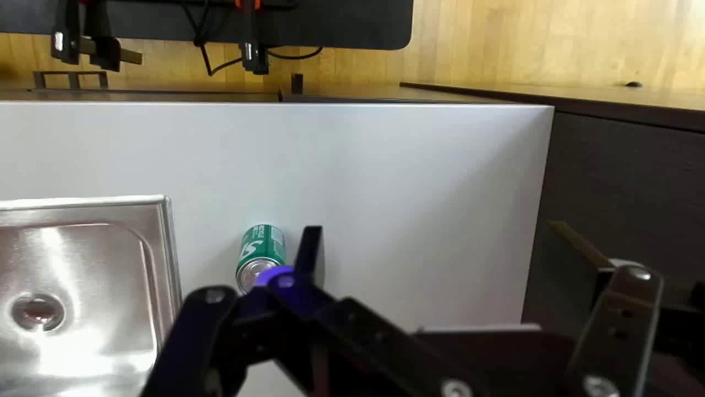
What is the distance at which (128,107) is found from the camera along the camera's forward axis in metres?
0.469

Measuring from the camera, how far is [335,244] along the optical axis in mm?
571

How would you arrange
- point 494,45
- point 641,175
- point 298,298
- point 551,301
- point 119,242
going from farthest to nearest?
1. point 494,45
2. point 551,301
3. point 119,242
4. point 641,175
5. point 298,298

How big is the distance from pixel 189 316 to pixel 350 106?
44.2 cm

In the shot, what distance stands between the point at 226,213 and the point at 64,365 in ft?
1.015

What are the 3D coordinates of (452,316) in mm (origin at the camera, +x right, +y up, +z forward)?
(154, -186, 648)

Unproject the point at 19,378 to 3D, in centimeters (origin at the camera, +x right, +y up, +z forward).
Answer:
(-45.3, -23.9, 54.5)

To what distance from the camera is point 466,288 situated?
637 millimetres

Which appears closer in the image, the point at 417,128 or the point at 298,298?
the point at 298,298

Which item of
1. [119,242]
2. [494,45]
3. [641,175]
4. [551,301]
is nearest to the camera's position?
[641,175]

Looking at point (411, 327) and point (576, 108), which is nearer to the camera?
point (576, 108)

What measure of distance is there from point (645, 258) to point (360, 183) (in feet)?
1.122

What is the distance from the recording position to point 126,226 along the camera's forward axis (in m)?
0.506

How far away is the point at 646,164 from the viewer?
438 mm

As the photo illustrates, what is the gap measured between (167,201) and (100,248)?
10.4cm

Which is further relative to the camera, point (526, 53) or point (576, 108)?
point (526, 53)

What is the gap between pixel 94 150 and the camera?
1.563 feet

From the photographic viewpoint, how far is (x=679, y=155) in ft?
1.324

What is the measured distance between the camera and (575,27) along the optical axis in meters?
1.483

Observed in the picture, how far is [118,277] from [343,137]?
345 mm

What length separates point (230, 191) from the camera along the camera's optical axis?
0.520 meters

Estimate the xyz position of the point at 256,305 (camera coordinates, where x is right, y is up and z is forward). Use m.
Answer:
(-0.028, -0.030, 0.113)

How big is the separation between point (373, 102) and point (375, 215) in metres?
0.155
